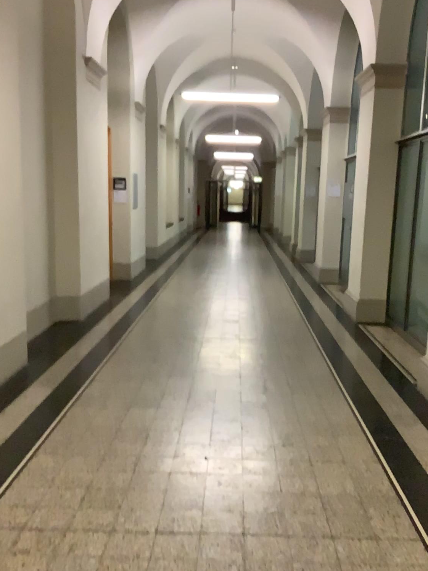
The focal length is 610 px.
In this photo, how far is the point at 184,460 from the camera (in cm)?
352

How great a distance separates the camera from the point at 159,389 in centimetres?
481

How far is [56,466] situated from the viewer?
3.41 m

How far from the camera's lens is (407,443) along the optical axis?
384cm

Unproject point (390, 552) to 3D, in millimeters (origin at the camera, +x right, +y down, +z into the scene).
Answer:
(775, 1170, 2646)

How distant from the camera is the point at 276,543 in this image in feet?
8.87

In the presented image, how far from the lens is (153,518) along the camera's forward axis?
9.53 feet

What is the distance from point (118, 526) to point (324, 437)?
1582 millimetres

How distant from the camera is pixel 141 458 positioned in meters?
3.55

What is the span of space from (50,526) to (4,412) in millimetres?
1524

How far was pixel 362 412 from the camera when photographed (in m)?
4.44

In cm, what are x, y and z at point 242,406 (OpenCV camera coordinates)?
(21, 88, 447)

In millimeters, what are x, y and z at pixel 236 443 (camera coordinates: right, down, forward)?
(138, 979, 3781)

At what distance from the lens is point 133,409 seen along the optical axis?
4.36 m
